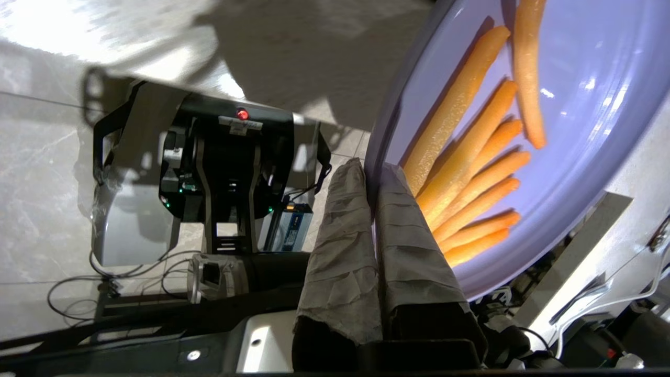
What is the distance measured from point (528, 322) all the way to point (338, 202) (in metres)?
0.773

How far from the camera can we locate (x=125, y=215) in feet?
2.699

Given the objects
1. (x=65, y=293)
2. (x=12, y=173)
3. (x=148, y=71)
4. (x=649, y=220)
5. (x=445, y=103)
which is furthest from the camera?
(x=65, y=293)

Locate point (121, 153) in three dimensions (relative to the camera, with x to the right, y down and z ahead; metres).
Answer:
(-0.484, -0.091, 0.759)

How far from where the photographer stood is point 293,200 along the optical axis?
0.988 m

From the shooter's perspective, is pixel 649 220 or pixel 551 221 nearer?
pixel 551 221

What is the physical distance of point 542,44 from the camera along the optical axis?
0.532ft

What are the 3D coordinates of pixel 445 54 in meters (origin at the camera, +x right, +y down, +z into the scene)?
(0.041, -0.052, 0.128)

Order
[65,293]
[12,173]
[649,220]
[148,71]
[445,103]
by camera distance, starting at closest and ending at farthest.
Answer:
[445,103] < [148,71] < [649,220] < [12,173] < [65,293]

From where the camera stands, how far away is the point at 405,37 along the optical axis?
0.239 metres

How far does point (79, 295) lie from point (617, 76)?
1.487m

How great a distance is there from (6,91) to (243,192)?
58.7 centimetres

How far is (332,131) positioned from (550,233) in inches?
40.86

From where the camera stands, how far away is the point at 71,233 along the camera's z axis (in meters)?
1.034

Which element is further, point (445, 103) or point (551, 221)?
point (551, 221)

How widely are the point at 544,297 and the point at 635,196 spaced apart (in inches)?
9.92

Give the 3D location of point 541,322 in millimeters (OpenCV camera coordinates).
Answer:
(435, 274, 719)

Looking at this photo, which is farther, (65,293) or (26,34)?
(65,293)

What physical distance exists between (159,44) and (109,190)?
75.5 cm

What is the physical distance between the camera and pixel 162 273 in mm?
1225

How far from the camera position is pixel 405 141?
0.455 ft

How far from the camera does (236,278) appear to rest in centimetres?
47.9

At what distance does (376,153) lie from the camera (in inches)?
4.57
